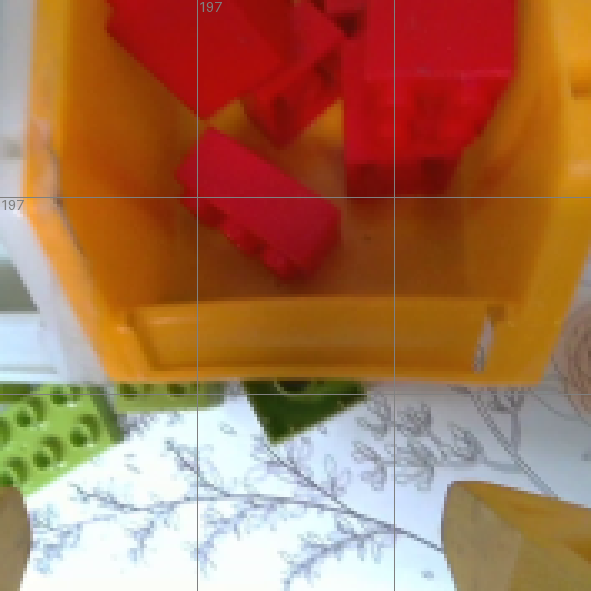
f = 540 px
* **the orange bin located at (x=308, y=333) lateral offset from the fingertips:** right by 2.0 centimeters
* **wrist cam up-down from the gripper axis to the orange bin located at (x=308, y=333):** up by 0.5 centimeters
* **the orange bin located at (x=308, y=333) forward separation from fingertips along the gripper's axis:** 5.5 centimeters
